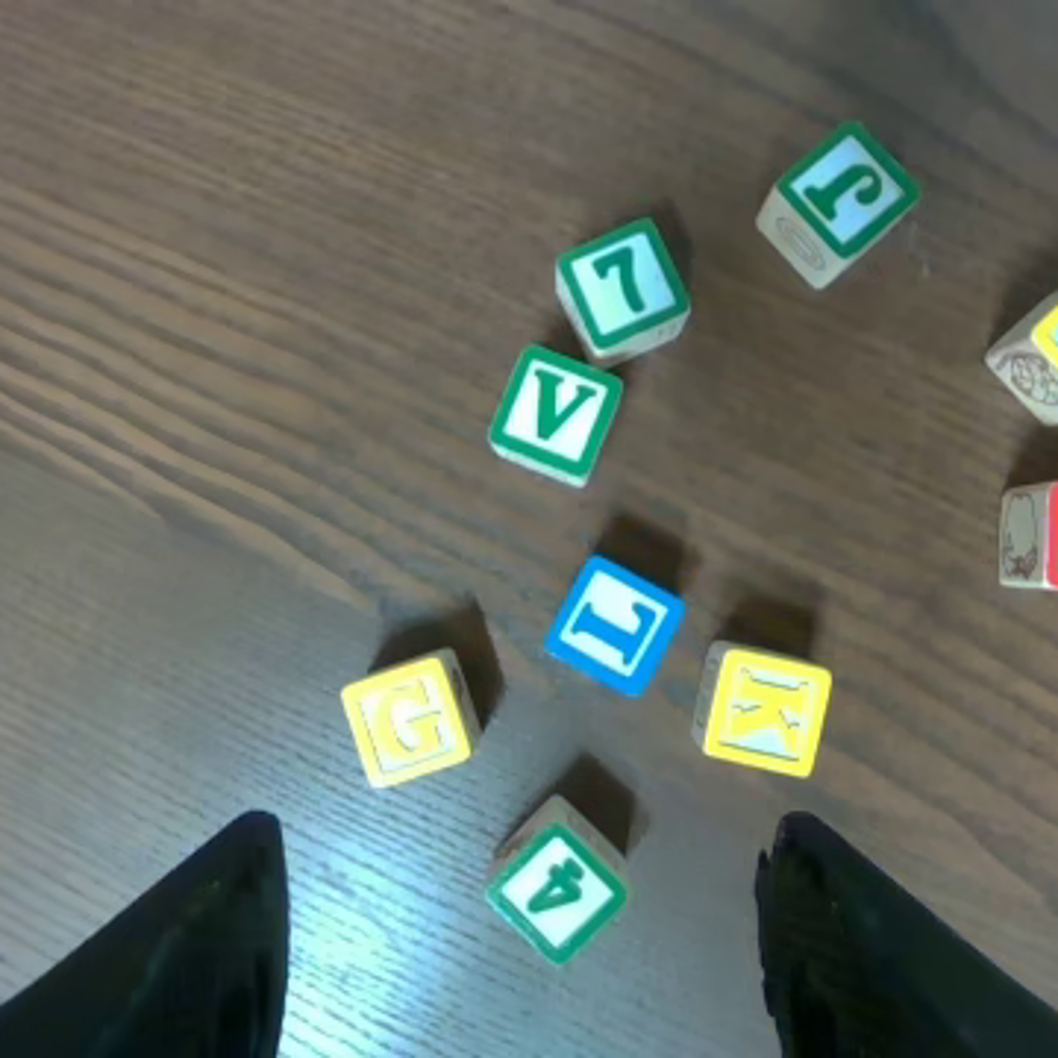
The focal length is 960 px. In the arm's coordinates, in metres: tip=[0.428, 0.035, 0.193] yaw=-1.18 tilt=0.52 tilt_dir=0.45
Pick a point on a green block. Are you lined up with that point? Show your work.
Green block: pixel (556, 409)
Going straight down, the gripper lands at: (535, 682)
Offset right in the picture: about 0.006 m
Offset up in the picture: about 0.078 m
Picture right, in the arm's axes = (cos(yaw), sin(yaw)) = (cos(-1.18), sin(-1.18)) = (0.381, -0.925)
Picture up, in the arm's axes = (-sin(yaw), cos(yaw)) = (0.925, 0.381)
Move = offset right * picture right + offset up * picture up = 0.006 * (0.381, -0.925) + 0.078 * (0.925, 0.381) = (0.074, 0.024) m
Target = tip + move = (0.428, 0.035) + (0.074, 0.024) = (0.502, 0.059) m
Distance to move = sqrt(0.074^2 + 0.024^2) = 0.078 m
Lined up (within 0.02 m)? 0.078 >= 0.02, so no
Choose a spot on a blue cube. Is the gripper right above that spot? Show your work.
Blue cube: pixel (615, 627)
Going straight down, the gripper lands at: (535, 682)
Offset right in the picture: about 0.022 m
Offset up in the picture: about 0.018 m
Picture right, in the arm's axes = (cos(yaw), sin(yaw)) = (cos(-1.18), sin(-1.18)) = (0.381, -0.925)
Picture up, in the arm's axes = (-sin(yaw), cos(yaw)) = (0.925, 0.381)
Move = offset right * picture right + offset up * picture up = 0.022 * (0.381, -0.925) + 0.018 * (0.925, 0.381) = (0.025, -0.013) m
Target = tip + move = (0.428, 0.035) + (0.025, -0.013) = (0.453, 0.022) m
Distance to move = sqrt(0.025^2 + (-0.013)^2) = 0.028 m
Lined up (within 0.02 m)? 0.028 >= 0.02, so no
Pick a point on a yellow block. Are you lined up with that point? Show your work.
Yellow block: pixel (407, 703)
Going straight down, the gripper lands at: (535, 682)
Offset right in the picture: about -0.035 m
Offset up in the picture: about -0.004 m
Picture right, in the arm's axes = (cos(yaw), sin(yaw)) = (cos(-1.18), sin(-1.18)) = (0.381, -0.925)
Picture up, in the arm's axes = (-sin(yaw), cos(yaw)) = (0.925, 0.381)
Move = offset right * picture right + offset up * picture up = -0.035 * (0.381, -0.925) + (-0.004) * (0.925, 0.381) = (-0.017, 0.031) m
Target = tip + move = (0.428, 0.035) + (-0.017, 0.031) = (0.411, 0.066) m
Distance to move = sqrt((-0.017)^2 + 0.031^2) = 0.035 m
Lined up (within 0.02 m)? 0.035 >= 0.02, so no
